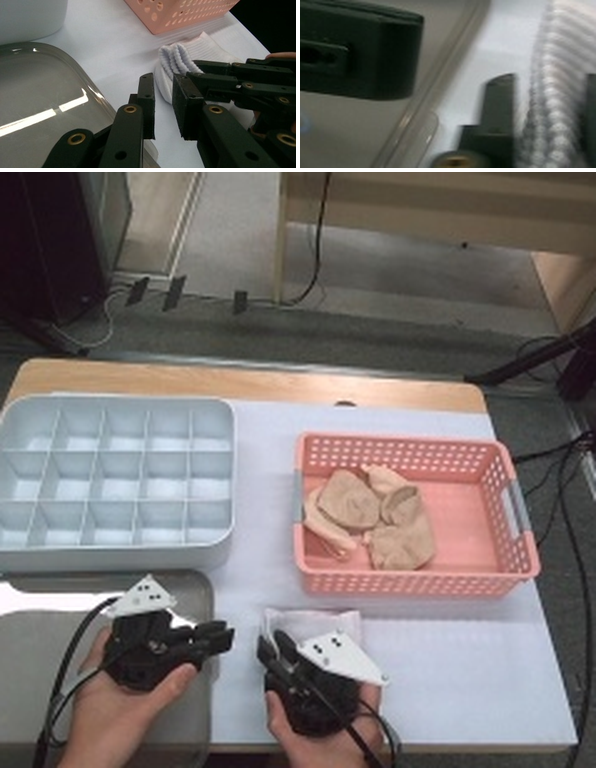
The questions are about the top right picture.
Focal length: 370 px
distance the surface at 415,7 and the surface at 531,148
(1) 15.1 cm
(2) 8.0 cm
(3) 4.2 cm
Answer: (1) 15.1 cm
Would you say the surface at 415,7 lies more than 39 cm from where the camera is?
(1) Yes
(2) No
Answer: (2) No
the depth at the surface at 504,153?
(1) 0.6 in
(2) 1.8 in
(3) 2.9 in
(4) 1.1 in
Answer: (3) 2.9 in
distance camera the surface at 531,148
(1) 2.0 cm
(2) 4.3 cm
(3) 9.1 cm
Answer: (3) 9.1 cm
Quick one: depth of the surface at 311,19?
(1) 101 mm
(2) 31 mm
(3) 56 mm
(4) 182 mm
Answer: (1) 101 mm
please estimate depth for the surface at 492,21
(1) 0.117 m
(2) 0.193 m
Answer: (2) 0.193 m
